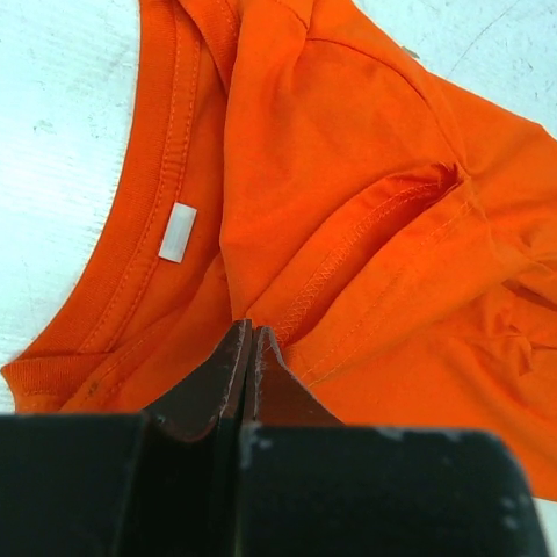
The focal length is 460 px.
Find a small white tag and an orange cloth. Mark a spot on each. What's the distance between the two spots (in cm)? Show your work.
Small white tag: at (183, 215), depth ≈ 19.8 cm
Orange cloth: at (439, 261), depth ≈ 21.6 cm
Gap in the image plane ≈ 11.9 cm
Depth gap = 21.6 - 19.8 = 1.8 cm
Distance = √(gap in the image plane² + depth gap²) = √(11.9² + 1.8²) = 12.0 cm
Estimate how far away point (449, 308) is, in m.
0.220
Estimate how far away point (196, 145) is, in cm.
20.2
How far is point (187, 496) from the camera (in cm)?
5.2
